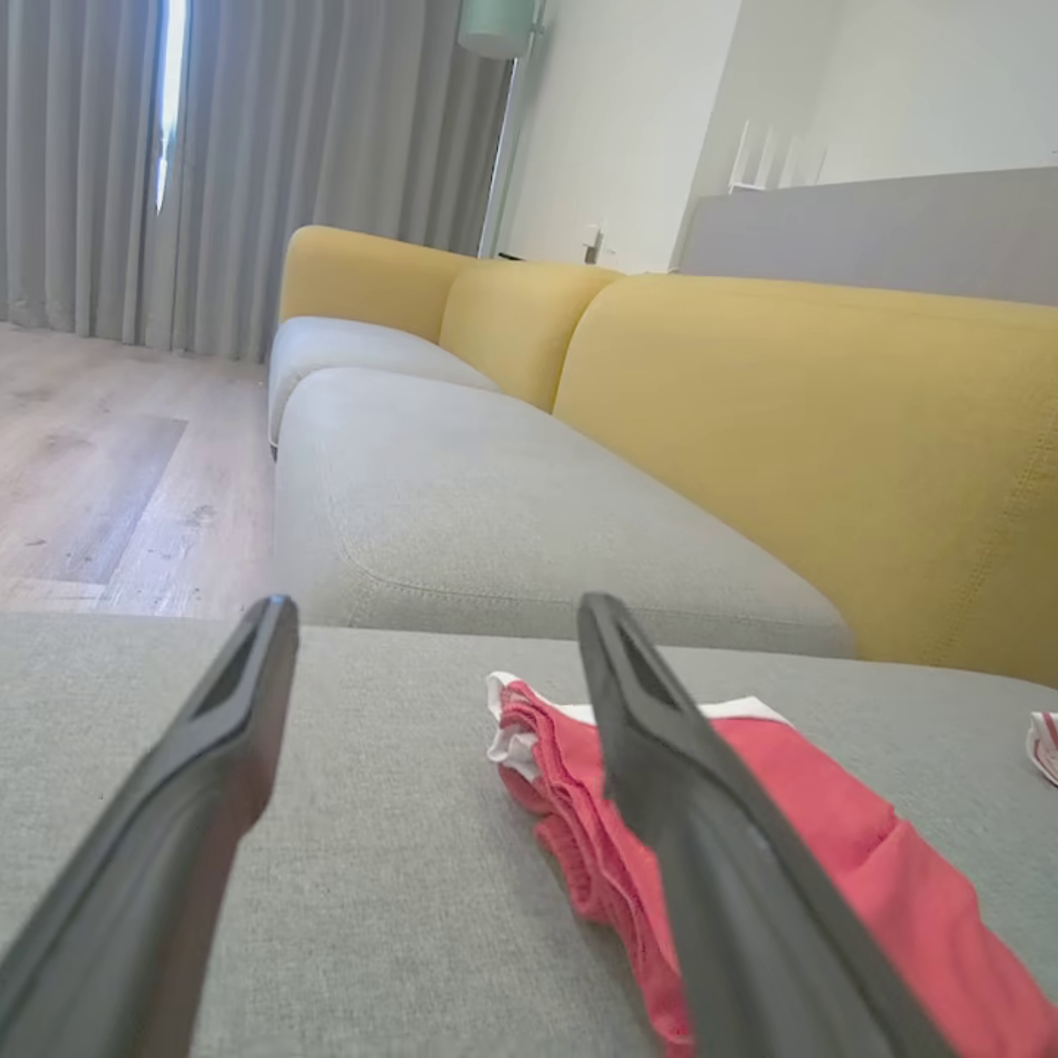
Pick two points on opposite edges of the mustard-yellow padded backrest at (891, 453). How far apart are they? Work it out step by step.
Physical size ≈ 40.5 cm
Edge pixels: (856, 636), (922, 295)
Size in pixels = √((922 − 856)² + (636 − 295)²) = 347 px
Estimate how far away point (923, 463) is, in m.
0.74
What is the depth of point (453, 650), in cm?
42.6
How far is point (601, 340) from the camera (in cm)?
149.5
